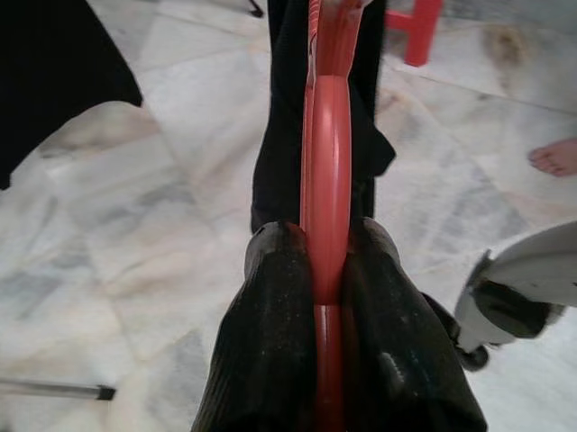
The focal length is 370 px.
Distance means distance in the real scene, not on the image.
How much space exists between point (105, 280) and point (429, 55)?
105.5cm

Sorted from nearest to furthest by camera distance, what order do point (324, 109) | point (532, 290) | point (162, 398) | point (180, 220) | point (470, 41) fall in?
point (324, 109) < point (532, 290) < point (162, 398) < point (180, 220) < point (470, 41)

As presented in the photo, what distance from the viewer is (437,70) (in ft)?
3.346

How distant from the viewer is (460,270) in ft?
2.636

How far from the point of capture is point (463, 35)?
1065mm

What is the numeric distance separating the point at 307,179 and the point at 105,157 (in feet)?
3.330

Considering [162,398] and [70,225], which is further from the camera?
[70,225]

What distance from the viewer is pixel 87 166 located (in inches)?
37.49

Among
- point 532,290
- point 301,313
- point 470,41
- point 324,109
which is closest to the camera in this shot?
point 301,313

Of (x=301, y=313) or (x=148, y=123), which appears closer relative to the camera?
(x=301, y=313)

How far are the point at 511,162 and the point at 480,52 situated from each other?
0.364m

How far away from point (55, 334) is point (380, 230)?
3.157 feet

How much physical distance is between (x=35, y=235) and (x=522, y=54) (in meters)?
1.397

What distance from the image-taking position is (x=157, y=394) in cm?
76.1

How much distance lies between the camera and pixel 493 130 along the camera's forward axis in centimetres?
93.7

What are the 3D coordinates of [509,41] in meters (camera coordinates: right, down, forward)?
(0.629, -0.504, 1.050)

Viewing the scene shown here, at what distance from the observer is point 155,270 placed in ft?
2.800

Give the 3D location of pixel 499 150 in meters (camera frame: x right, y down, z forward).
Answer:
(0.523, -0.163, 0.915)

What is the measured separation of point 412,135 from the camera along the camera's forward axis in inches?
37.23

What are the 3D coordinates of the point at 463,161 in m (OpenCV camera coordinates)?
(0.428, -0.135, 0.909)

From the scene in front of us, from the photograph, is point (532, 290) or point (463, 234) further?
point (463, 234)

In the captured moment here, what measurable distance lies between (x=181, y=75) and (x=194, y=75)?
3.7cm

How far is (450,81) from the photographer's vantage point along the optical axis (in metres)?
1.005
